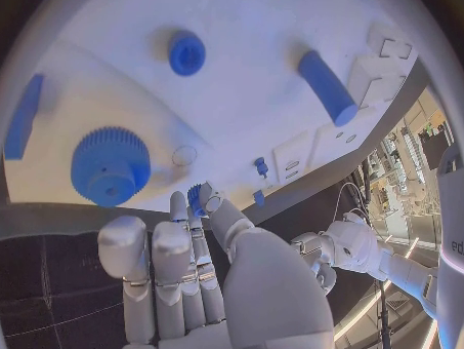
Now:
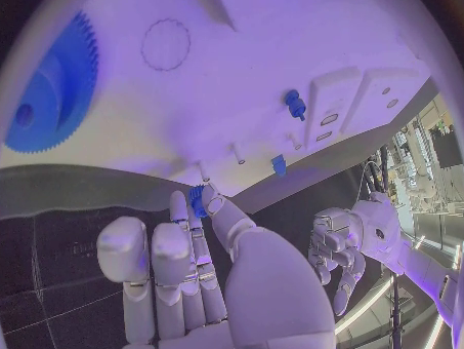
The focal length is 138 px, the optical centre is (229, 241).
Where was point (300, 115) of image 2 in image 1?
[264, 174]
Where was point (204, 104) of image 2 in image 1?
[202, 176]
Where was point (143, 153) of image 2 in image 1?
[163, 202]
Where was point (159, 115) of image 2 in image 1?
[175, 184]
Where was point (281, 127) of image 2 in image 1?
[255, 176]
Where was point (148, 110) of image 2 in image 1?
[169, 182]
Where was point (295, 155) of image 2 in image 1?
[271, 189]
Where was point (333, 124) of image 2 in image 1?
[297, 167]
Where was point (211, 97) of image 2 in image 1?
[206, 172]
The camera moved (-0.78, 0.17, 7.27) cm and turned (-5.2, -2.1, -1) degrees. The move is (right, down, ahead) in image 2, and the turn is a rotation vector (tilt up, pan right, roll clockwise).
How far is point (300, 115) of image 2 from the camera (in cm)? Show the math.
Match in image 1: (264, 174)
Lens distortion: too large to triangulate
Estimated depth ≈ 9.1 cm
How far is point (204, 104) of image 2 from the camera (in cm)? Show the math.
Match in image 1: (202, 176)
Lens distortion: too large to triangulate
Estimated depth ≈ 7.9 cm
